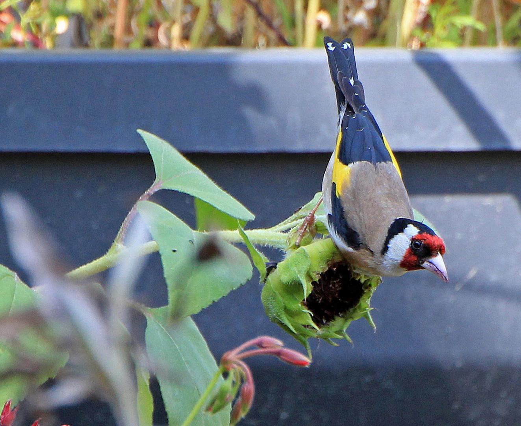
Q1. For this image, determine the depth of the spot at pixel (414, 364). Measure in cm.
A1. 59.6 centimetres.

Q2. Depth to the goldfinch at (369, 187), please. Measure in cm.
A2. 51.4 centimetres.

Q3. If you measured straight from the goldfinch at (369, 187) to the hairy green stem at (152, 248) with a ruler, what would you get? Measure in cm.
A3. 18.6 centimetres.

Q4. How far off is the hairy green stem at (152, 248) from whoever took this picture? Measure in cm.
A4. 36.2 centimetres.

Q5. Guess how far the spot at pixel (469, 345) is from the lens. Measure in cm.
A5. 60.4 centimetres.

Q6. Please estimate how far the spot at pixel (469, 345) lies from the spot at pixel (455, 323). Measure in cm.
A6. 1.7 centimetres.

